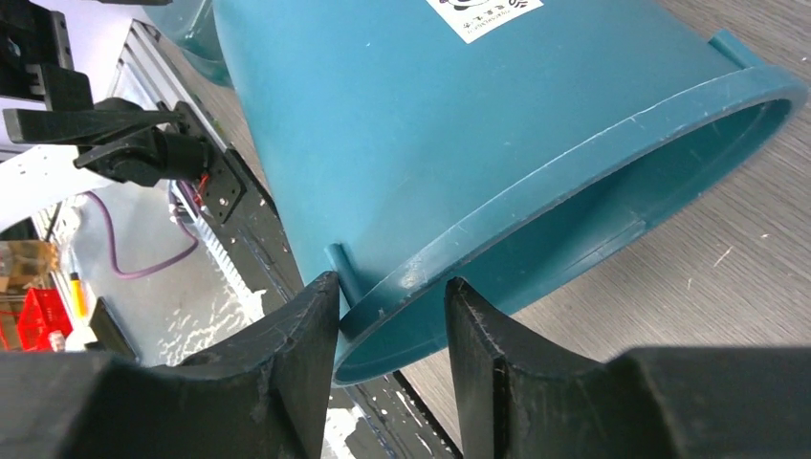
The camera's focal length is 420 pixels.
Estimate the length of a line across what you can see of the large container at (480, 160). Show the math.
Physical size ≈ 17.8 cm
Opposite edges: (273, 195), (734, 38)
Size in pixels = √((734 - 273)² + (195 - 38)²) = 487 px
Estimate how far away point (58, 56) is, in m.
0.335
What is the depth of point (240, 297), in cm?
53.8
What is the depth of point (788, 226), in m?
0.252
